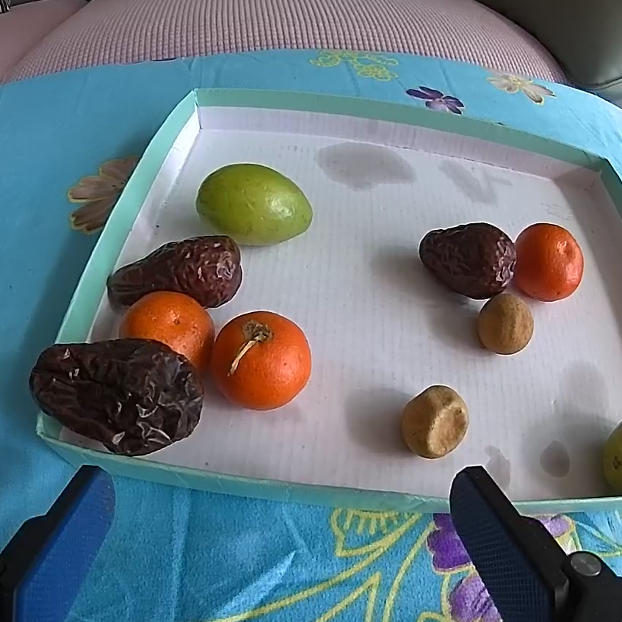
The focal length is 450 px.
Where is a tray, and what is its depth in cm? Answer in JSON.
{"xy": [385, 172], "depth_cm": 25.3}
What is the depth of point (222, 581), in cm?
13.9
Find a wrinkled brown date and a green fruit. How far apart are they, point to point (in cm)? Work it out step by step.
Wrinkled brown date: pixel (128, 394), depth: about 12.5 cm
Green fruit: pixel (250, 202), depth: about 19.0 cm
Difference in the image plane: about 8.4 cm
Depth difference = 19.0 - 12.5 = 6.5 cm
Distance = sqrt(difference in the image plane^2 + depth difference^2) = sqrt(8.4^2 + 6.5^2) = 10.6 cm
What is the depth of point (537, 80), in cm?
37.3
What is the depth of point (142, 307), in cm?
16.1
